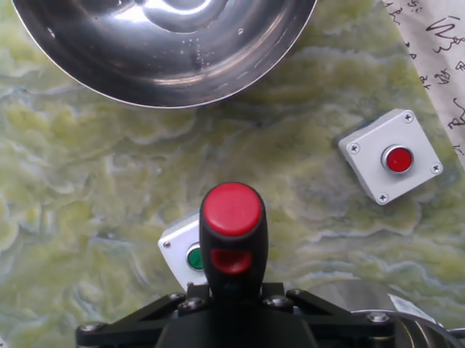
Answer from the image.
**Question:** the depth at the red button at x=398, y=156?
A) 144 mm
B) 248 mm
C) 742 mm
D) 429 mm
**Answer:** D

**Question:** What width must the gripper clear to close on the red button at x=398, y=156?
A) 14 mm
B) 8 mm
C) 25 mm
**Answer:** C

